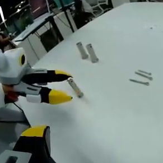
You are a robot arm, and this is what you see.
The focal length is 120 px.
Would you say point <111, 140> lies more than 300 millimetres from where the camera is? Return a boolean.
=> false
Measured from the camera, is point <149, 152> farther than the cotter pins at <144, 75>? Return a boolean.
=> false
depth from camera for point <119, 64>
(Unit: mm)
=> 342
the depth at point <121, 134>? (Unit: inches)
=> 8
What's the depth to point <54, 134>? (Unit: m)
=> 0.27
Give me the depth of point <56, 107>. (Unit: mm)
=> 334
